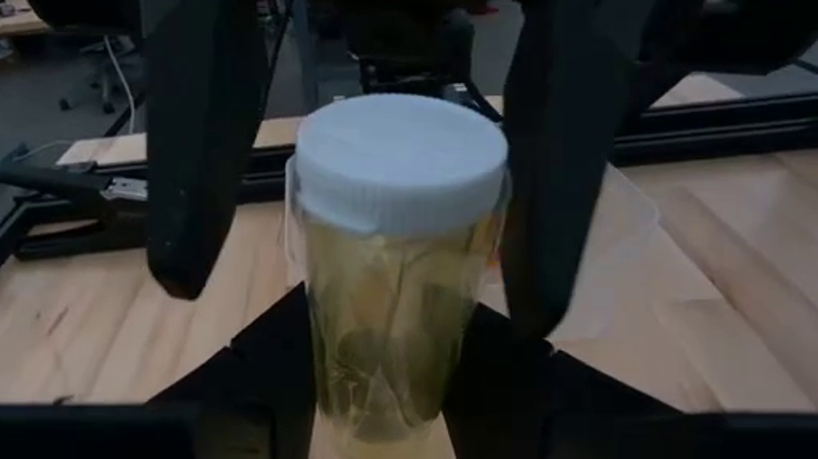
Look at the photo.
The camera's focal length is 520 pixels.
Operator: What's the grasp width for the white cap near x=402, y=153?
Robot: Approximately 26 mm.
